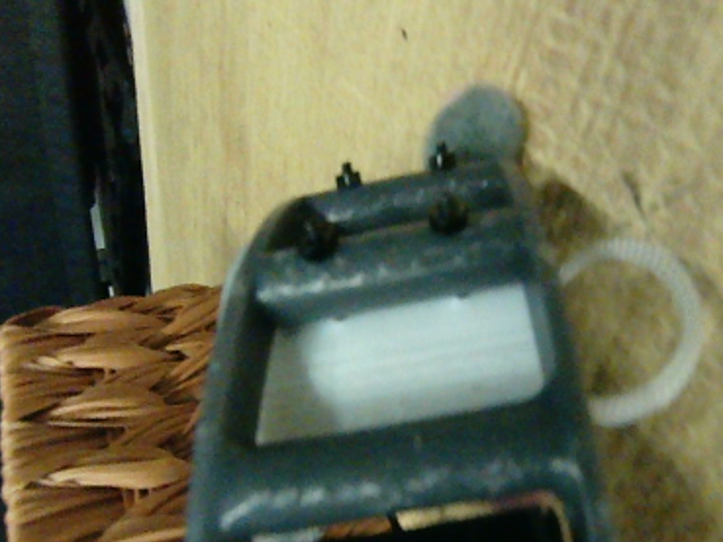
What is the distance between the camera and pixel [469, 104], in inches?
3.6 inches

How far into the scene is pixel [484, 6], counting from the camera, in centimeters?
8.6 centimeters

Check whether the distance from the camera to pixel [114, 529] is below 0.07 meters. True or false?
false

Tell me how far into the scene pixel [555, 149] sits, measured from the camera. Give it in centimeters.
7.7 centimeters

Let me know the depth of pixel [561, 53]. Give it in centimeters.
7.4 centimeters

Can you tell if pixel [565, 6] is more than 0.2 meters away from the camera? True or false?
false

